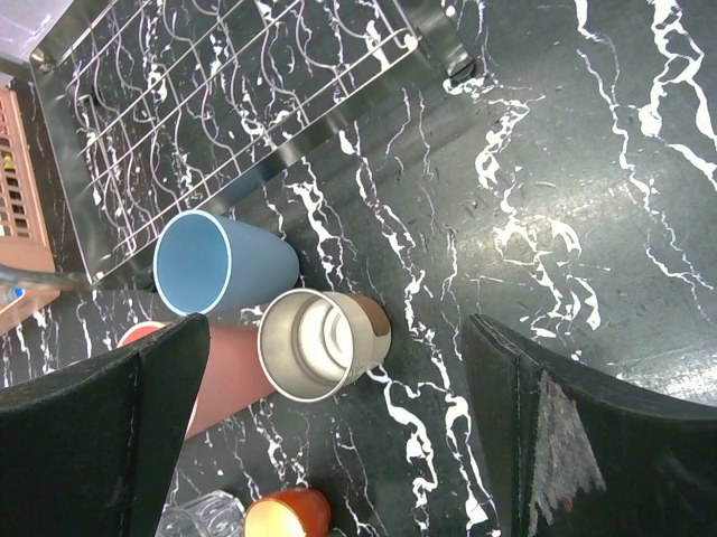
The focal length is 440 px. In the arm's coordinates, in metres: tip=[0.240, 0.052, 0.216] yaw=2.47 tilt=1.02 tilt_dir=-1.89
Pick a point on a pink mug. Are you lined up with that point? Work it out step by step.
Pink mug: pixel (235, 383)
Spot straight below the gripper: (475, 307)
Error right in the image: about -0.149 m
Error up in the image: about -0.053 m
Image right, in the arm's axes = (cos(yaw), sin(yaw)) = (cos(2.47), sin(2.47)) = (-0.783, 0.622)
Image up, in the arm's axes = (-sin(yaw), cos(yaw)) = (-0.622, -0.783)
Move = error right * image right + error up * image up = -0.149 * (-0.783, 0.622) + (-0.053) * (-0.622, -0.783) = (0.150, -0.051) m
New position = tip + move = (0.240, 0.052) + (0.150, -0.051) = (0.390, 0.001) m
Distance to move = sqrt(0.150^2 + (-0.051)^2) = 0.158 m
Lined up (within 0.02 m)? 0.158 >= 0.02, so no
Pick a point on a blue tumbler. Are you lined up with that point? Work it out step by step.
Blue tumbler: pixel (217, 263)
Spot straight below the gripper: (475, 307)
Error right in the image: about -0.202 m
Error up in the image: about 0.037 m
Image right, in the arm's axes = (cos(yaw), sin(yaw)) = (cos(2.47), sin(2.47)) = (-0.783, 0.622)
Image up, in the arm's axes = (-sin(yaw), cos(yaw)) = (-0.622, -0.783)
Move = error right * image right + error up * image up = -0.202 * (-0.783, 0.622) + 0.037 * (-0.622, -0.783) = (0.135, -0.155) m
New position = tip + move = (0.240, 0.052) + (0.135, -0.155) = (0.375, -0.103) m
Distance to move = sqrt(0.135^2 + (-0.155)^2) = 0.206 m
Lined up (within 0.02 m)? 0.206 >= 0.02, so no
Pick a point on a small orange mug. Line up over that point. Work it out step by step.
Small orange mug: pixel (292, 511)
Spot straight below the gripper: (475, 307)
Error right in the image: about -0.128 m
Error up in the image: about -0.157 m
Image right, in the arm's axes = (cos(yaw), sin(yaw)) = (cos(2.47), sin(2.47)) = (-0.783, 0.622)
Image up, in the arm's axes = (-sin(yaw), cos(yaw)) = (-0.622, -0.783)
Move = error right * image right + error up * image up = -0.128 * (-0.783, 0.622) + (-0.157) * (-0.622, -0.783) = (0.198, 0.043) m
New position = tip + move = (0.240, 0.052) + (0.198, 0.043) = (0.438, 0.095) m
Distance to move = sqrt(0.198^2 + 0.043^2) = 0.203 m
Lined up to begin with (within 0.02 m)? 0.203 >= 0.02, so no
